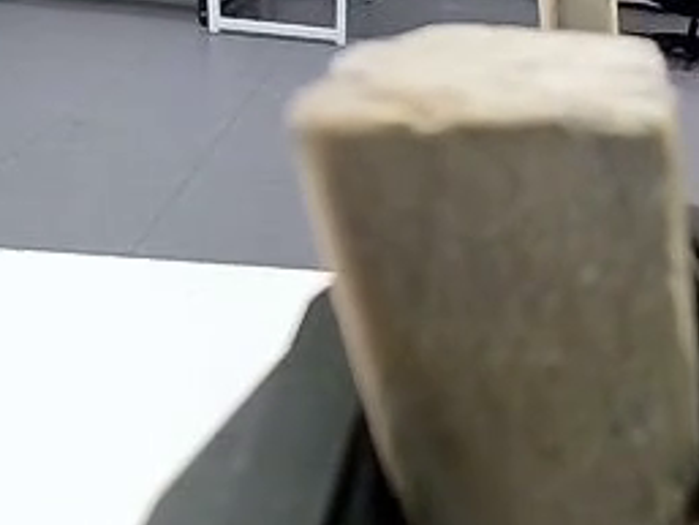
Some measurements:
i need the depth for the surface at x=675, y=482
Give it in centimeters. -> Around 6.0 centimeters
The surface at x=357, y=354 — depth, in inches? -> Around 2.5 inches
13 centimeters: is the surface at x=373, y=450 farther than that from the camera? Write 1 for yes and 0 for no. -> 0
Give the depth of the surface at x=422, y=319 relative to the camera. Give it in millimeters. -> Around 61 millimeters
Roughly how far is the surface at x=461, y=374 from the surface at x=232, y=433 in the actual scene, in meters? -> Around 0.018 meters
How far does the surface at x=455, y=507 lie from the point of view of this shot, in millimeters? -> Around 66 millimeters
